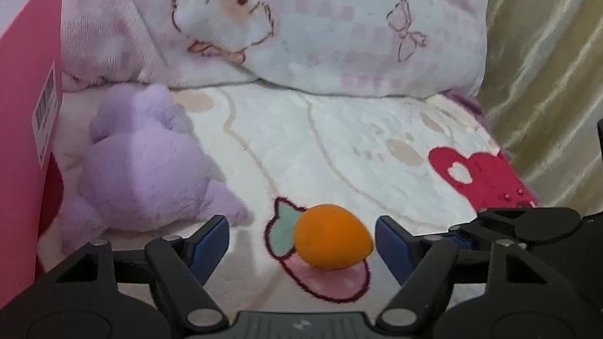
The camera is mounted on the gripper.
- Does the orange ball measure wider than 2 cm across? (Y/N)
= Y
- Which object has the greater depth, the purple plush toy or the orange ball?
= orange ball
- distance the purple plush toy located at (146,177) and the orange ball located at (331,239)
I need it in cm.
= 10.4
